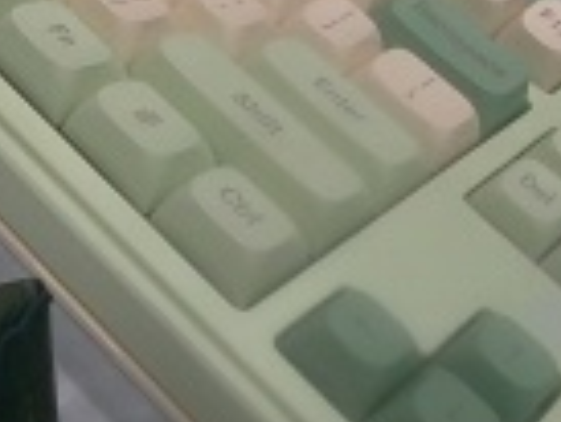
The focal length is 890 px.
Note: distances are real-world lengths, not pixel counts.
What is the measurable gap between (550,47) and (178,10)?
3.33 inches

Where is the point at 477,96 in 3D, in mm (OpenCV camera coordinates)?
(41, -24, 192)

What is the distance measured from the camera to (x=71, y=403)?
147mm

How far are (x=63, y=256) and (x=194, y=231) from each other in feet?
0.077

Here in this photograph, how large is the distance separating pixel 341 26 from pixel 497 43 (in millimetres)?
43

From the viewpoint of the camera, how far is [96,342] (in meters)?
0.154

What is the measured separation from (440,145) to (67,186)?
2.92 inches

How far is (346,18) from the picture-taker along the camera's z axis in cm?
19.4

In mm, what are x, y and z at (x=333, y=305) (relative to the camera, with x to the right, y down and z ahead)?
(9, 15, 143)

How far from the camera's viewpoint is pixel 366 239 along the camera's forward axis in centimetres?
16.3

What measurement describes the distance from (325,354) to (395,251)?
1.25 inches

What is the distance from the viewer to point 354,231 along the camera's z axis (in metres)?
0.162

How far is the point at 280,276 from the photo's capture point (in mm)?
150

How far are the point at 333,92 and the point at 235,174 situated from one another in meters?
0.034

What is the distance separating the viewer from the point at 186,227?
149 mm

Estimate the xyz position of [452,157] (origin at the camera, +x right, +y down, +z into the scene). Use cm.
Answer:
(3.5, -1.0, 18.4)

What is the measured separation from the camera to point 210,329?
14.1 centimetres

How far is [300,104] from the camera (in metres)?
0.174
